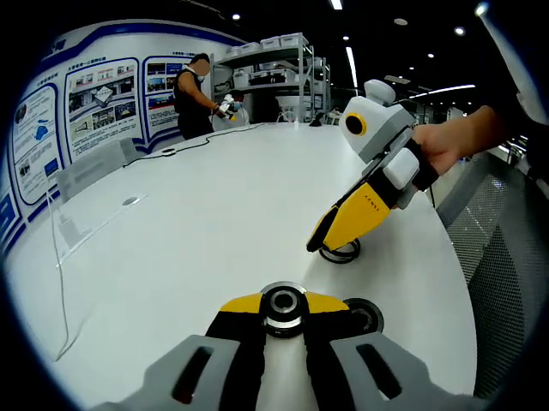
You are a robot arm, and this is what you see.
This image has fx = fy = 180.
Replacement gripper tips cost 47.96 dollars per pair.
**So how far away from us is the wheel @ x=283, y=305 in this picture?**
approx. 4.5 inches

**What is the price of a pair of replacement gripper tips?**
47.96 dollars

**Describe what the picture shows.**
A fisheye view of a white table where yellow-tipped grippers are near dark round parts, with a person, wall posters and shelves in the background.

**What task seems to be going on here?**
Hand-held grippers are being used to pick up or handle small round parts on a table.

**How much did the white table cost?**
The photo can't show that.

